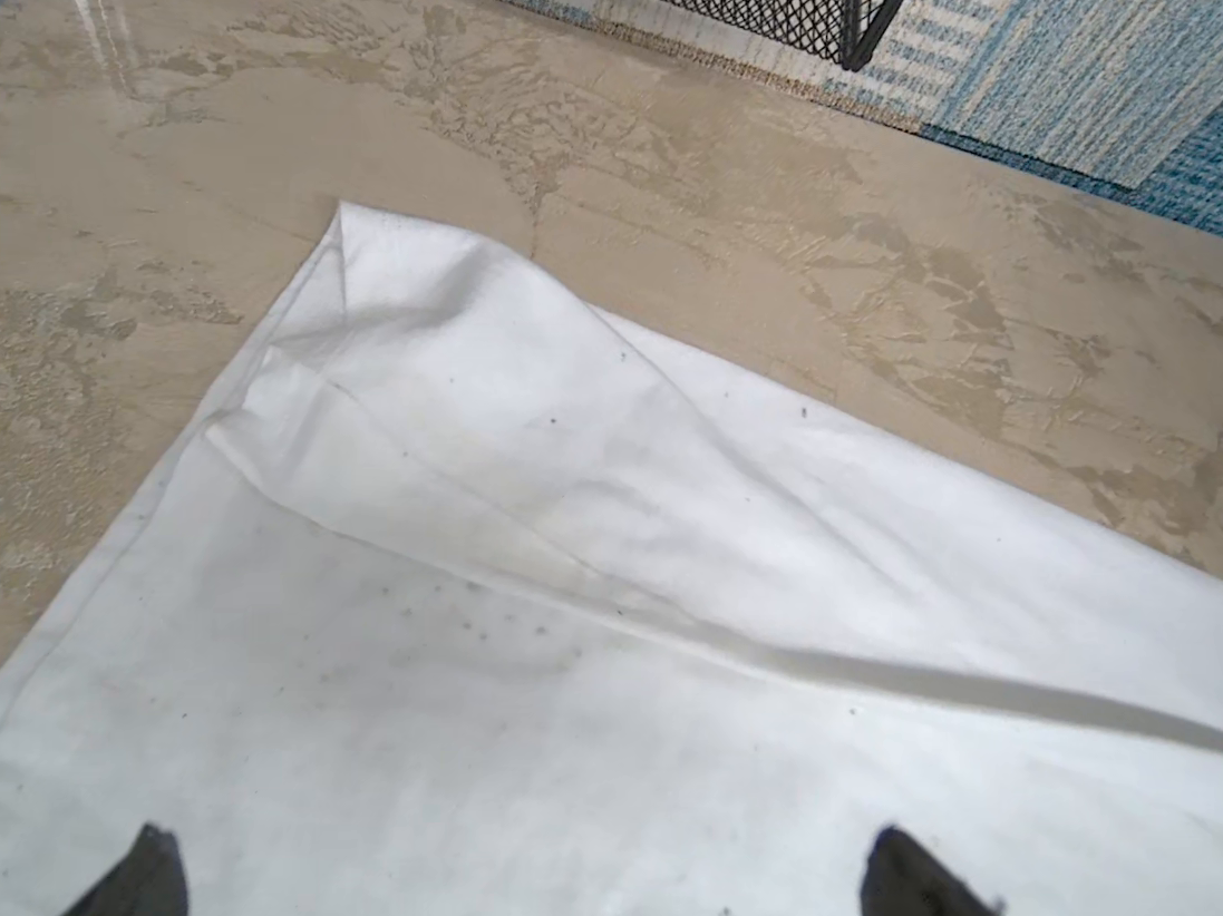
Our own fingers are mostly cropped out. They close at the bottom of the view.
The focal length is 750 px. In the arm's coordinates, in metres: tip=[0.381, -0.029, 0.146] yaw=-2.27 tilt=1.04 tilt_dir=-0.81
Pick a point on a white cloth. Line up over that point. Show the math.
White cloth: at (524, 640)
Going straight down, the gripper lands at: (427, 905)
Gap right in the picture ≈ 0.027 m
Gap up in the picture ≈ 0.069 m
Picture right, in the arm's axes = (cos(yaw), sin(yaw)) = (cos(-2.27), sin(-2.27)) = (-0.644, -0.765)
Picture up, in the arm's axes = (-sin(yaw), cos(yaw)) = (0.765, -0.644)
Move = gap right * picture right + gap up * picture up = 0.027 * (-0.644, -0.765) + 0.069 * (0.765, -0.644) = (0.035, -0.065) m
Target = tip + move = (0.381, -0.029) + (0.035, -0.065) = (0.416, -0.094) m
Length of the move = sqrt(0.035^2 + (-0.065)^2) = 0.074 m
Lined up already (within 0.02 m)? 0.074 >= 0.02, so no
